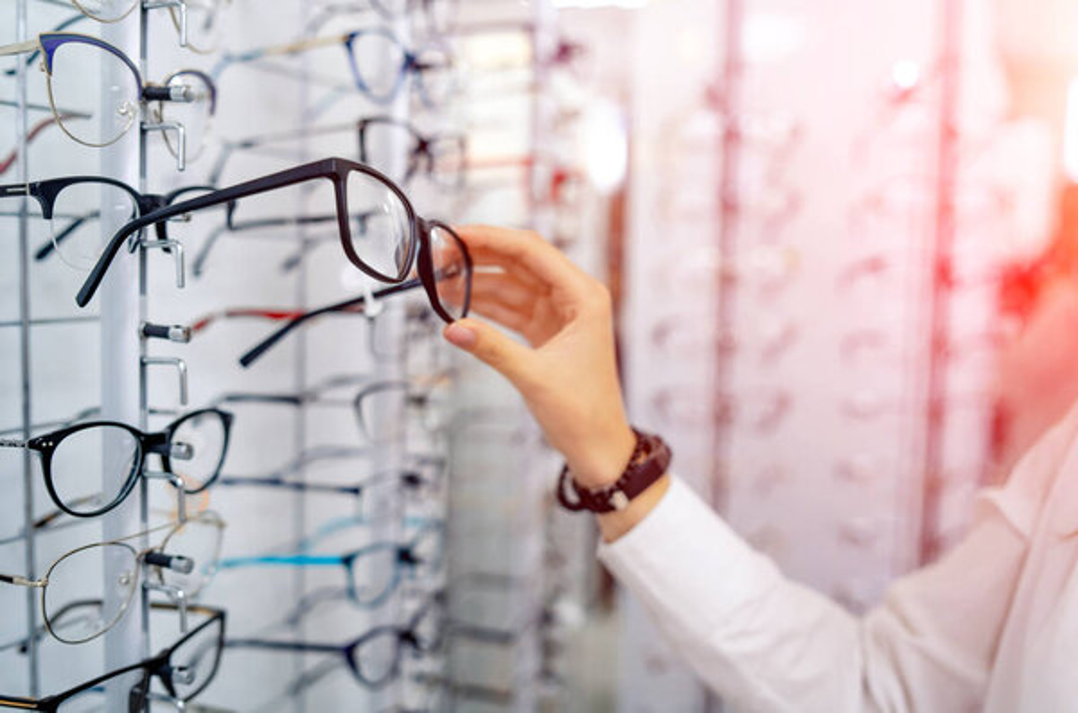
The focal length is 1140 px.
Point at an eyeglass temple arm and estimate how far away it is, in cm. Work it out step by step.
Pixel: (200, 205)
Endpoints: (76, 297), (335, 158)
Size in the image = √((335 - 76)² + (297 - 158)²) = 294 px
Real size ≈ 10.6 cm
Distance = focal length × real size / size in the image = 1140 × 10.6 / 294 = 41.1 cm
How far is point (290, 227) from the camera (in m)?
0.68
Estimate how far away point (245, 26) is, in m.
0.63
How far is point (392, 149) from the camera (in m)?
0.67
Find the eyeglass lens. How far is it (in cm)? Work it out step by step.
Pixel: (379, 225)
Endpoints: (360, 171), (396, 279)
Size in the image = √((396 - 360)² + (279 - 171)²) = 114 px
Real size ≈ 4.7 cm
Distance = focal length × real size / size in the image = 1140 × 4.7 / 114 = 47.0 cm
